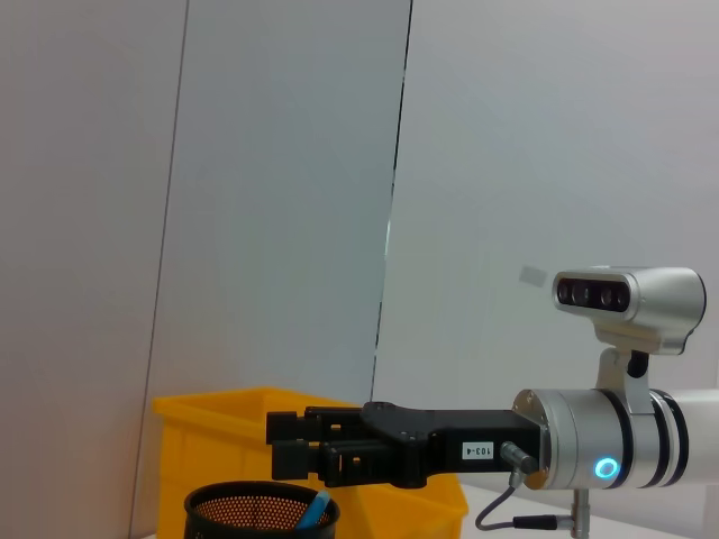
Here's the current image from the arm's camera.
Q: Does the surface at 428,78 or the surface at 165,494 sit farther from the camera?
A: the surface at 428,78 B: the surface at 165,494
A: A: the surface at 428,78
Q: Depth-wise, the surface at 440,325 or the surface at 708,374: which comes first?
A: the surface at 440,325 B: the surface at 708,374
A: B: the surface at 708,374
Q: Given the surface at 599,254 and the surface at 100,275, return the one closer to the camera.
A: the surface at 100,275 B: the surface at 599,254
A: A: the surface at 100,275
